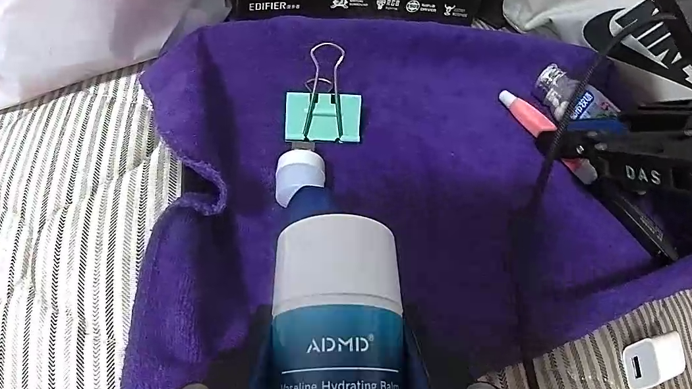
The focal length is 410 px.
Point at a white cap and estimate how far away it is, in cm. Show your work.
Location: (300, 167)
Edge pixels: (275, 178), (325, 178)
Span in the image = 325 - 275 = 50 px
True span ≈ 2.3 cm
Distance = focal length · true span / span in the image = 410 · 2.3 / 50 = 18.9 cm
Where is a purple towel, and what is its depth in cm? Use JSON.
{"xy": [443, 167], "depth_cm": 22.3}
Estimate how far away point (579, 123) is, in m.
0.23
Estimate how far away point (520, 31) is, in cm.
32.5
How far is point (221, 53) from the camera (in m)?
0.22
